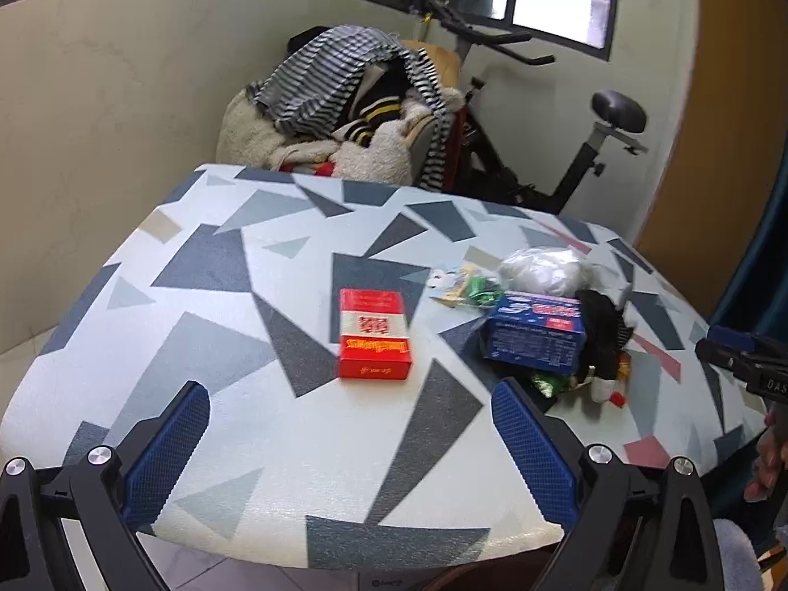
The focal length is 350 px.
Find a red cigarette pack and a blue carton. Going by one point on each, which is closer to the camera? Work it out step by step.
Red cigarette pack: pixel (373, 325), depth ≈ 28.8 cm
Blue carton: pixel (531, 330), depth ≈ 25.2 cm
Compare the depths: 25.2 < 28.8
Closer: blue carton
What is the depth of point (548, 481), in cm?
6.7
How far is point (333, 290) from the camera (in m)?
0.359
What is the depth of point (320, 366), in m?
0.277
